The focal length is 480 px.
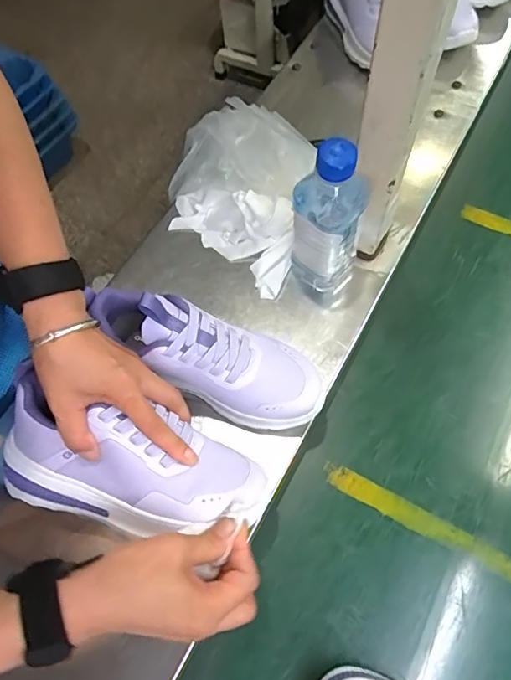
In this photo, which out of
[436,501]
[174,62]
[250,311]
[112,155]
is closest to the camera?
[436,501]

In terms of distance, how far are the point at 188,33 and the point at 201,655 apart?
6.615 feet

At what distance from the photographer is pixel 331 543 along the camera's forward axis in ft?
1.367

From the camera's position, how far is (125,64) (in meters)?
1.811

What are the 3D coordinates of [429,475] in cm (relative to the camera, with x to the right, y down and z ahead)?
(16.2, 12.6, 44.2)

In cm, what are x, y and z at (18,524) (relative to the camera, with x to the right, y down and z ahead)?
(-29.9, 23.4, 60.9)

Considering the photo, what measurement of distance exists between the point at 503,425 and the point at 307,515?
0.207 meters

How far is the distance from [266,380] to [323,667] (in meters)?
0.234

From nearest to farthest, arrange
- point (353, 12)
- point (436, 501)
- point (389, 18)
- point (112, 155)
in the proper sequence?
point (389, 18) → point (436, 501) → point (353, 12) → point (112, 155)

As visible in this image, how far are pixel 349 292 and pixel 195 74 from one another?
1.485 meters

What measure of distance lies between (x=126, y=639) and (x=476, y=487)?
32.5 centimetres

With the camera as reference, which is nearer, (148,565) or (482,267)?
(148,565)

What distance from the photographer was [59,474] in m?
0.370

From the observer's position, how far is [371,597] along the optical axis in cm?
40.2

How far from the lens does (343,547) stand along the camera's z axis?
1.359 ft

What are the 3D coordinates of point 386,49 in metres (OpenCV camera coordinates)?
(0.087, -0.193, 0.315)

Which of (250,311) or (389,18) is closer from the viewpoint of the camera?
(389,18)

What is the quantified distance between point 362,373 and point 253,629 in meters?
0.250

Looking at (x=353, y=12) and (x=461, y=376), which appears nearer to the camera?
(x=461, y=376)

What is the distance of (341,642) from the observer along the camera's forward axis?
39.1cm

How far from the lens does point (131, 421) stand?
0.358 m

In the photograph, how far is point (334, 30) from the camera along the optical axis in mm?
676

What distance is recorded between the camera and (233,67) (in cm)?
156.7
